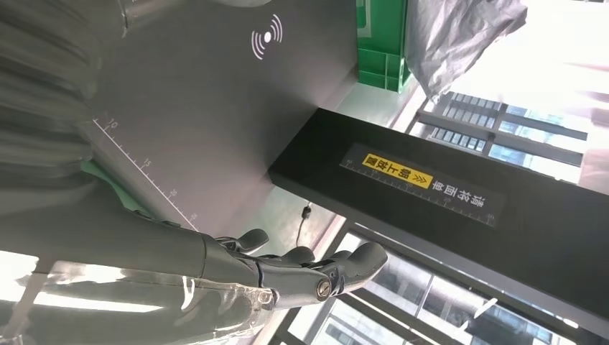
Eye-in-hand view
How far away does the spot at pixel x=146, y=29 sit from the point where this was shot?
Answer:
Close to 8.7 in.
